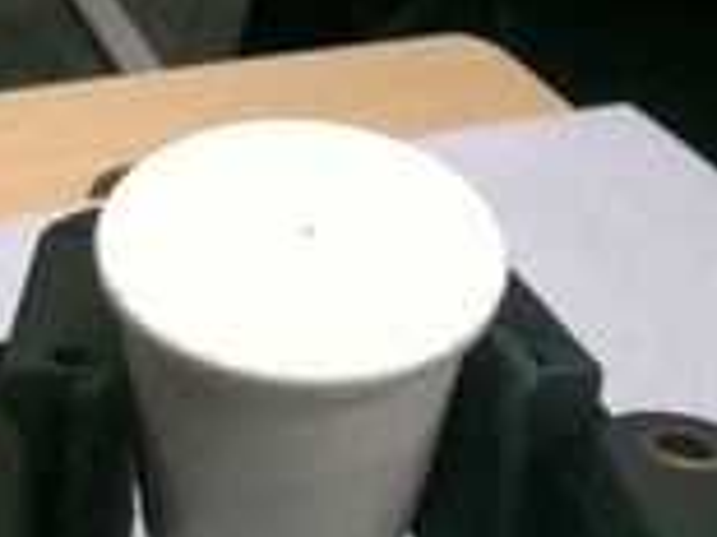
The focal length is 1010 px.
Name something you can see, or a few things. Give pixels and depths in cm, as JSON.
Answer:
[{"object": "white cylinder", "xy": [293, 428], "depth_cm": 7.9}]

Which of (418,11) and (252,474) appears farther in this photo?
(418,11)

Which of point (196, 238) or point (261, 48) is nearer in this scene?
point (196, 238)

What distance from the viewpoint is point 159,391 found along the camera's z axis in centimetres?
8.1

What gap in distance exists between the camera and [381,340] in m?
0.08

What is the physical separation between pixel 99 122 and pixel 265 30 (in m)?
1.06

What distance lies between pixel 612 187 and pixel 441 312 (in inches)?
15.10

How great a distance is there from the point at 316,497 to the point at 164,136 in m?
0.35

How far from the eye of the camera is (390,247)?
0.09 m

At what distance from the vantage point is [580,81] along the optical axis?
1.11 metres

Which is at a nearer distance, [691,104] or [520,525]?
[520,525]

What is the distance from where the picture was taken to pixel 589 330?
0.38 m

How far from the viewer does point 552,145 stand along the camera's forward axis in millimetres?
462

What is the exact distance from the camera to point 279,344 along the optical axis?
7.7 centimetres

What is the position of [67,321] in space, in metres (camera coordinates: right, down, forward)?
(-0.027, 0.005, 0.090)

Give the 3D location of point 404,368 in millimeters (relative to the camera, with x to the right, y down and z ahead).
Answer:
(3, 8, 78)

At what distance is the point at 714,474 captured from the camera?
0.08 m

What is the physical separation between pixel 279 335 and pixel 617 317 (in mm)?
324
